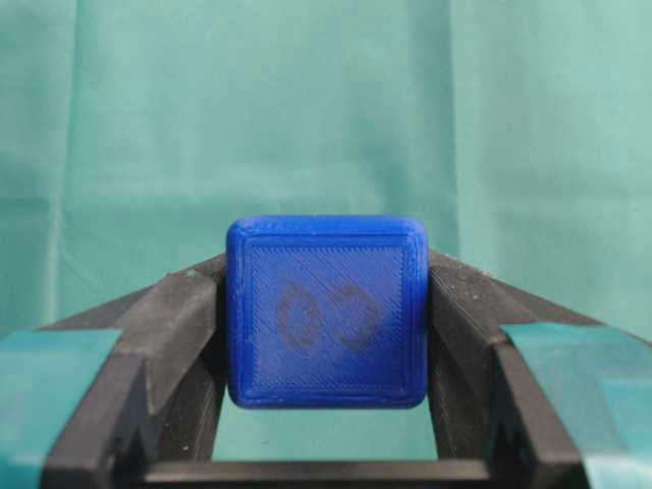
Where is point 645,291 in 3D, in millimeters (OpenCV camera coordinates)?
(204, 32, 399)

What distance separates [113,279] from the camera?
39.7cm

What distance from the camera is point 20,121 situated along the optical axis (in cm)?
41.0

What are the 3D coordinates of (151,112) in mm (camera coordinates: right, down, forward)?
(-104, -82, 413)

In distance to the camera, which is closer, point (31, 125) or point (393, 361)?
point (393, 361)

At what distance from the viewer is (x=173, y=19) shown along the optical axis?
0.42 metres

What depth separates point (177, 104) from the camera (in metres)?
0.41

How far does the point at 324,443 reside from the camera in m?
0.38

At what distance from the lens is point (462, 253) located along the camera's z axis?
40.1 cm

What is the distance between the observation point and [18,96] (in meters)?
0.41

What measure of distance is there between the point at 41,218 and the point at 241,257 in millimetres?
307

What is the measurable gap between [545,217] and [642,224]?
6.1cm

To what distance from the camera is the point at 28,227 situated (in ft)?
1.31

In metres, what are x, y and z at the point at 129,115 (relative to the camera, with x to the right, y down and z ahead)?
(-0.118, -0.080, 0.412)

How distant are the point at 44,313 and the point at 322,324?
306mm

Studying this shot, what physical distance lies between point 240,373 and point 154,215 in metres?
0.28

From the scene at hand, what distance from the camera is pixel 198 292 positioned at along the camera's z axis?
126 millimetres

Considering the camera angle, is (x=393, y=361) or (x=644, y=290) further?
(x=644, y=290)

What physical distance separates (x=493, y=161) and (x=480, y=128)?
0.02m

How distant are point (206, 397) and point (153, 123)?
1.001 feet

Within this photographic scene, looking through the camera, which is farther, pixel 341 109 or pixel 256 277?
pixel 341 109
